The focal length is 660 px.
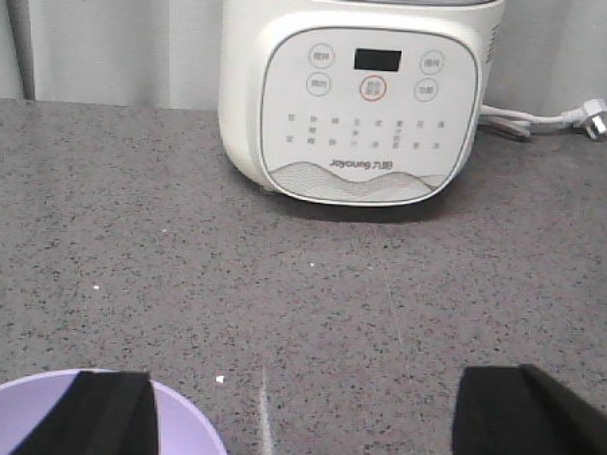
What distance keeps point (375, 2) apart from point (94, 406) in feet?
1.238

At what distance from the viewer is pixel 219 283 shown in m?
0.443

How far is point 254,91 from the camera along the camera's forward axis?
17.98 inches

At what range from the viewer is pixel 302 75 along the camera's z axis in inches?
17.35

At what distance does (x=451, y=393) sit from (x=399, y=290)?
9.1 cm

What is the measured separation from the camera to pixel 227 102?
502 millimetres

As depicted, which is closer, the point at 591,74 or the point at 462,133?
the point at 462,133

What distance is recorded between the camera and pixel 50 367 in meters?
0.372

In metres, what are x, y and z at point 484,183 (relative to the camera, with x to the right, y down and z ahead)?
(0.157, -0.039, 0.581)

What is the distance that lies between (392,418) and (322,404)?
1.53 inches

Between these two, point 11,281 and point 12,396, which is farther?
point 11,281

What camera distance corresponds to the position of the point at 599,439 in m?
0.085

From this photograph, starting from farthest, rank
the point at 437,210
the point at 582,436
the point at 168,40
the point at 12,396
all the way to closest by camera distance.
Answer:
the point at 168,40, the point at 437,210, the point at 12,396, the point at 582,436

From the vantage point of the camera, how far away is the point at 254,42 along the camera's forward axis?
0.449 metres

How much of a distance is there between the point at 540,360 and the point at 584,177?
0.838ft

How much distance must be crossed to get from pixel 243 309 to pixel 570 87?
0.438 m

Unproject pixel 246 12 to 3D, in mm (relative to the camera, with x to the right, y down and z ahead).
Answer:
(-38, -143, 447)

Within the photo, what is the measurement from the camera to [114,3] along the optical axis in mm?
599

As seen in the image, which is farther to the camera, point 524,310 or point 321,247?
point 321,247

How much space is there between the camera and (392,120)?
0.461m

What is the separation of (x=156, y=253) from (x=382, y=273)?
0.158 metres

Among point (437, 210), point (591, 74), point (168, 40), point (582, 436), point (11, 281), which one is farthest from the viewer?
point (591, 74)

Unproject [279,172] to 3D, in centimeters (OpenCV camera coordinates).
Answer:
(-1.7, -4.0, 47.9)
